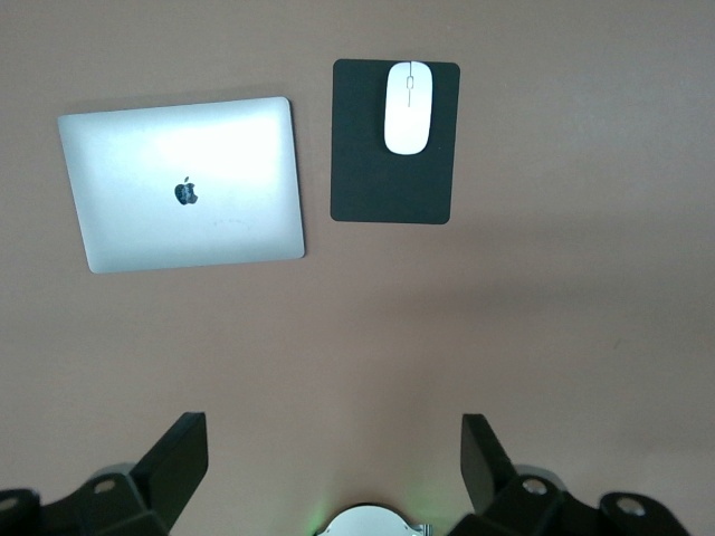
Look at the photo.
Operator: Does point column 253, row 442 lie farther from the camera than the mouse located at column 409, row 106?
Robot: Yes.
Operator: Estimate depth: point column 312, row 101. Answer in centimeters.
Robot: 56.8cm.
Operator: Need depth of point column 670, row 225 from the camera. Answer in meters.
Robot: 0.605m.
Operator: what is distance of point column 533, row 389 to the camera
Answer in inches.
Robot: 25.9in.
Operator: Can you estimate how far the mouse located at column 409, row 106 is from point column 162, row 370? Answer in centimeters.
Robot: 51.8cm.
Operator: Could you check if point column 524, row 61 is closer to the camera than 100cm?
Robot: Yes.
